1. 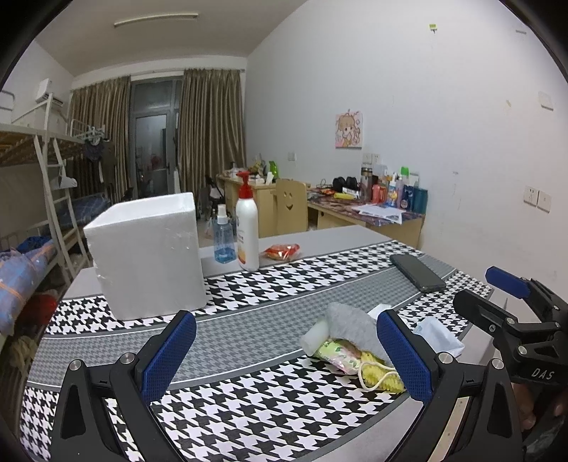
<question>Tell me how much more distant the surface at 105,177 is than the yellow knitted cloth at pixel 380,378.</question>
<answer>roughly 212.5 cm</answer>
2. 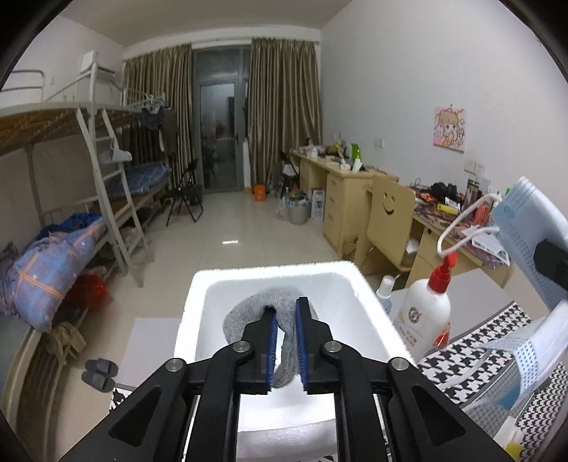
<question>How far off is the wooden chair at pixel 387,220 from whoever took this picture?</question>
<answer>roughly 109.3 cm</answer>
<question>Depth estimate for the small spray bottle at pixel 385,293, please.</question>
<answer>roughly 27.3 cm</answer>
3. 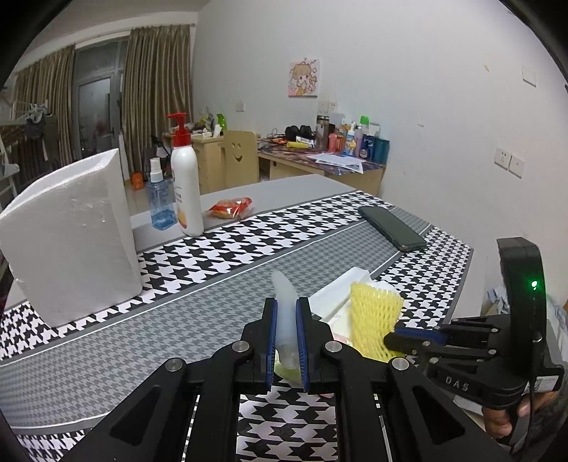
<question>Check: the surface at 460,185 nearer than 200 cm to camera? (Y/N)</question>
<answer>Y</answer>
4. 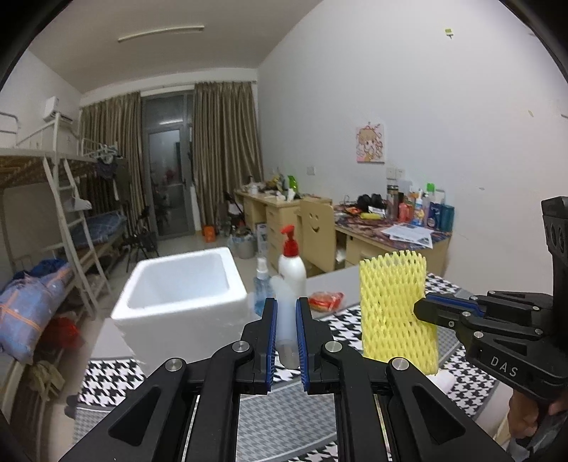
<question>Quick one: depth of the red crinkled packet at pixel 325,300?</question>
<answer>roughly 45.7 cm</answer>
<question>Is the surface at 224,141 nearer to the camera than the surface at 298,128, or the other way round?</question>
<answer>the surface at 298,128</answer>
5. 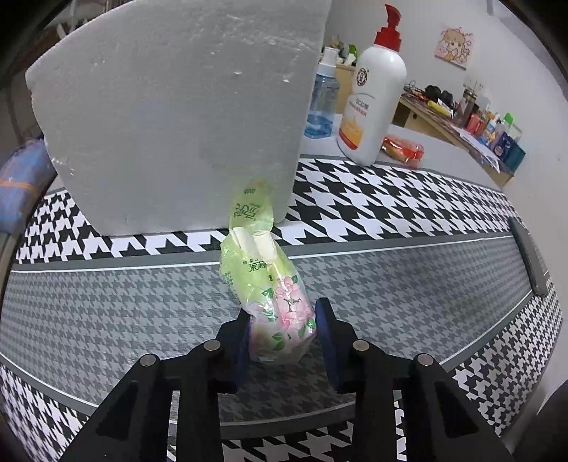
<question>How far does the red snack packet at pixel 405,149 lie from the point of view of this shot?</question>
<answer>roughly 25.0 cm</answer>
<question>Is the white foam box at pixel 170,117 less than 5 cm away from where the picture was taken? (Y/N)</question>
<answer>N</answer>
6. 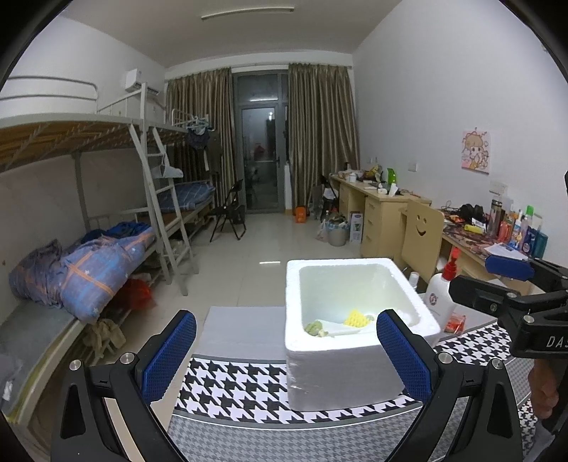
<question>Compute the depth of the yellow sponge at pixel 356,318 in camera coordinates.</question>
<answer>roughly 31.4 cm</answer>
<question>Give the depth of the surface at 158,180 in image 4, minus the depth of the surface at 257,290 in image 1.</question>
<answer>280.0 cm</answer>
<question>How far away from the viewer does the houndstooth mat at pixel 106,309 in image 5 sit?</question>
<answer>roughly 11.0 cm</answer>
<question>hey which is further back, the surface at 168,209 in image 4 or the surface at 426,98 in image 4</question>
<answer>the surface at 168,209 in image 4</answer>
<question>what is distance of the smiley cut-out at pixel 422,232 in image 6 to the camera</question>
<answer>roughly 107.2 cm</answer>
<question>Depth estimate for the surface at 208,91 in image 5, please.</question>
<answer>roughly 7.5 cm</answer>
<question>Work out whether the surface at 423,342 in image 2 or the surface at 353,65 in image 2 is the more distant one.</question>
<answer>the surface at 353,65 in image 2</answer>
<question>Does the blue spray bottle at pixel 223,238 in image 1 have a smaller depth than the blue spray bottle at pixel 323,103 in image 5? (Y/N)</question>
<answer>N</answer>
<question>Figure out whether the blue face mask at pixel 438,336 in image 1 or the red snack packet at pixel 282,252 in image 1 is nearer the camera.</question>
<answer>the blue face mask</answer>
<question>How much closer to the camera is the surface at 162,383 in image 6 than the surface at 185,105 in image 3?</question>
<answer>267.6 cm</answer>
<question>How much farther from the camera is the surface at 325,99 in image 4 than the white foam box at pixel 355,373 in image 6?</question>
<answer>157.0 cm</answer>
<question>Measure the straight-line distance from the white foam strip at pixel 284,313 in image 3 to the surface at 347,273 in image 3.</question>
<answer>roughly 18.4 cm</answer>
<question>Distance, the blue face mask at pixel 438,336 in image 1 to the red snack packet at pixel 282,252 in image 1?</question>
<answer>roughly 35.9 cm</answer>
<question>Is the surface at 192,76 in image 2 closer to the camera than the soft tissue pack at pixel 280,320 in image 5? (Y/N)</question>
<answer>N</answer>
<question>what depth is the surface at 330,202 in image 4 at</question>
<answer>roughly 207.0 cm</answer>
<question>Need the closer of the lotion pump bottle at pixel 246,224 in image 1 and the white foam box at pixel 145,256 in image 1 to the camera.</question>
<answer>the white foam box</answer>
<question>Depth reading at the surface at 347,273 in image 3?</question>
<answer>roughly 27.8 cm</answer>
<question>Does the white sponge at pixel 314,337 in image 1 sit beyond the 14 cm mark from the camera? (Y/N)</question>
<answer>Y</answer>
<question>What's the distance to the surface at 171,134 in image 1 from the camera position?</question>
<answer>roughly 304.0 cm</answer>
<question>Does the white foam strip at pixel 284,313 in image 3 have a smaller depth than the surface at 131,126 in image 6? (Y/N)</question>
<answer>Y</answer>
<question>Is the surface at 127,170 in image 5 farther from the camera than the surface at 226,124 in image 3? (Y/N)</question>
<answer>N</answer>
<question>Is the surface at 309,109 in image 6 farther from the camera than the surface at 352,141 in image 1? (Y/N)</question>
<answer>Y</answer>
